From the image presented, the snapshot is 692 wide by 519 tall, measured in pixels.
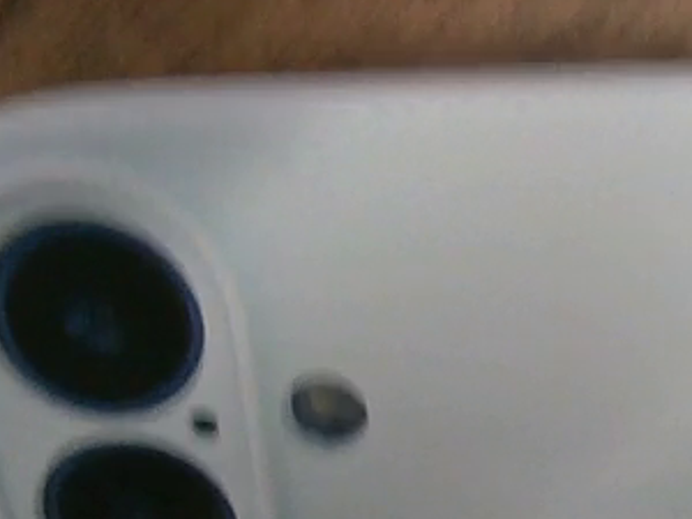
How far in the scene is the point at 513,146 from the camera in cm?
6.5

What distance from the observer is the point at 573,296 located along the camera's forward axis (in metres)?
0.067

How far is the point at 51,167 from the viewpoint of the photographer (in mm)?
70

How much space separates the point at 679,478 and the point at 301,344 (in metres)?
0.032

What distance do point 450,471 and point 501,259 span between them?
0.018 metres

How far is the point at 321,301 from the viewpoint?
0.229ft

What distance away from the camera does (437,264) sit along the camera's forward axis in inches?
2.67

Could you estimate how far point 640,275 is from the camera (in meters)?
0.065

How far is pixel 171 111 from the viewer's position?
68 millimetres

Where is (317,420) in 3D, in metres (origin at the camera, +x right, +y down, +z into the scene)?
(-0.002, 0.013, 0.072)

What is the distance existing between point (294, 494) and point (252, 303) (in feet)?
0.054

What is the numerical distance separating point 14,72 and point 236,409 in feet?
0.108

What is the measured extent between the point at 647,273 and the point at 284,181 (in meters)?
0.027

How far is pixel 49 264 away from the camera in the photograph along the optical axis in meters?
0.073

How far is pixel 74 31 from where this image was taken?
0.079 metres

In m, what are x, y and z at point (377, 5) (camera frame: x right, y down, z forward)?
(0.003, -0.020, 0.074)

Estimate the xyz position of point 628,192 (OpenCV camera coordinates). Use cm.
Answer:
(2.0, -0.5, 6.4)
